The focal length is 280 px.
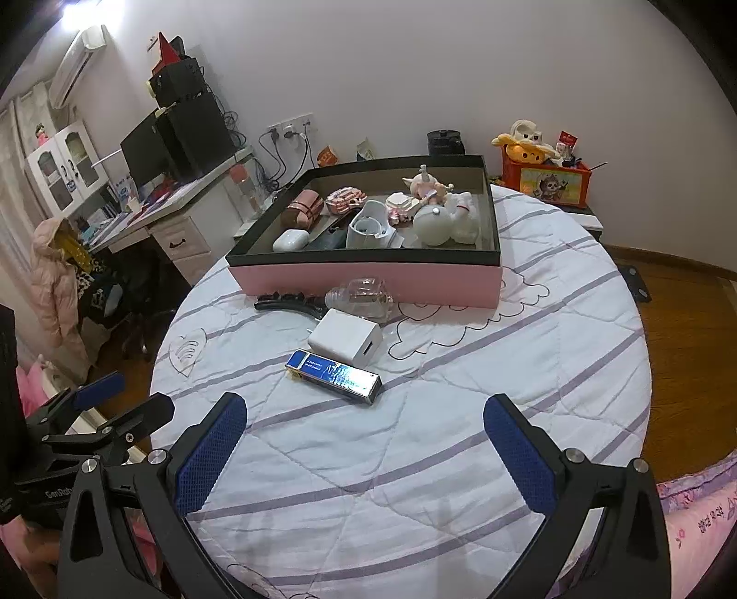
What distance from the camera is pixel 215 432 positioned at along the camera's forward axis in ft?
0.27

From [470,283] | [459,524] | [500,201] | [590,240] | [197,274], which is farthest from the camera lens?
[197,274]

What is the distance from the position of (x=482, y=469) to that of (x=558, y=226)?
11.51 inches

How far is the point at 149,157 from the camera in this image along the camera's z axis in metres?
1.04

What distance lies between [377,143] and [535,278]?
1.07m

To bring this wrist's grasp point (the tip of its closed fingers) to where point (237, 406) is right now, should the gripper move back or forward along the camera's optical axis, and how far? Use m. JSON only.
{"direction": "back", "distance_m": 0.030}

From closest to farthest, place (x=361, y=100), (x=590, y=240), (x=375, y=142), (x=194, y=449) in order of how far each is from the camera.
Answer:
1. (x=194, y=449)
2. (x=590, y=240)
3. (x=361, y=100)
4. (x=375, y=142)

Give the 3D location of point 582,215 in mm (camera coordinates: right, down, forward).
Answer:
(789, -358, 746)

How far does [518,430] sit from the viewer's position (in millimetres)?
78

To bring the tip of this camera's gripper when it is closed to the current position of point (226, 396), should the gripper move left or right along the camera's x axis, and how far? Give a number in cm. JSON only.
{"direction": "left", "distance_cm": 5.4}

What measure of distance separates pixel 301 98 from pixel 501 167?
2.964ft

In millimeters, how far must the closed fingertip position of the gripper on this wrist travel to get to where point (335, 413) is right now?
84

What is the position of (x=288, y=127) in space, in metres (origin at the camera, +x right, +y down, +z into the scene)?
(-0.333, -0.839, 1.039)

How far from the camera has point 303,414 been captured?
8.13 inches

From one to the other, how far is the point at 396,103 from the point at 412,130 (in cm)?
13.3

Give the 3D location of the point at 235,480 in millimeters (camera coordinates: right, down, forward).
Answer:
(-98, 128, 176)

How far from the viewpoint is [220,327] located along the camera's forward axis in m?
0.30

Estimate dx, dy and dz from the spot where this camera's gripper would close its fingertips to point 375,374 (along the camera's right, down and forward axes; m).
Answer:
(0.008, 0.006, 0.075)

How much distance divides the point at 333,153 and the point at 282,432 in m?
1.20

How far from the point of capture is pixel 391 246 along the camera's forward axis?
27.3 cm

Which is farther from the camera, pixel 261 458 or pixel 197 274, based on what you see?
pixel 197 274

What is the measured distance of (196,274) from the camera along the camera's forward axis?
1.13 m

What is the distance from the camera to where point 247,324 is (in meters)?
0.29

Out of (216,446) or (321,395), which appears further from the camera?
(321,395)

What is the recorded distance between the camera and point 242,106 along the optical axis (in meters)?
0.98

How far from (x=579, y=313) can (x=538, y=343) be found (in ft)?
0.19

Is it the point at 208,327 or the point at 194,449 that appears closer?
the point at 194,449
